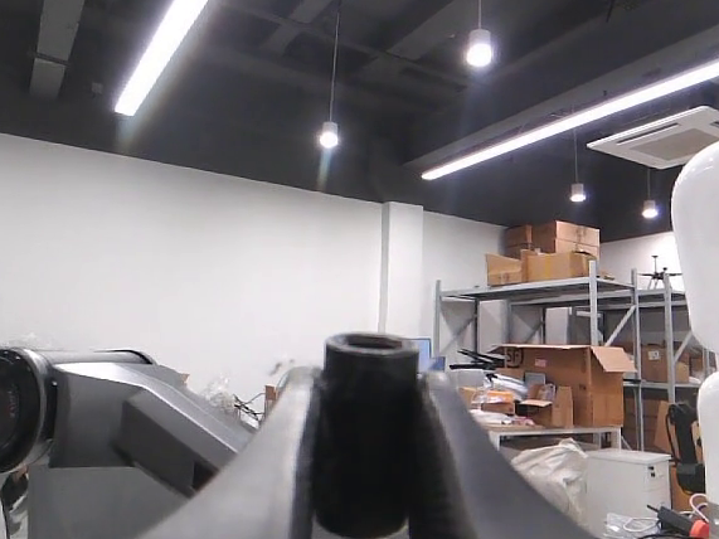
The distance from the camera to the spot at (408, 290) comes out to 4.7 m.
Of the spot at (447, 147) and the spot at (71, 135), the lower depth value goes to the spot at (71, 135).
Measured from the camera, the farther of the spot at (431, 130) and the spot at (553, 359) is the spot at (431, 130).
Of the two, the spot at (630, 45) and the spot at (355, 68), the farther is the spot at (355, 68).
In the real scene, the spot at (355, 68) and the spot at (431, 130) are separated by 0.8 m, point to point.
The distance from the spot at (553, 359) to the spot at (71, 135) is 3.1 m.
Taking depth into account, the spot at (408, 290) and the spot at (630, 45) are 2.2 m apart.
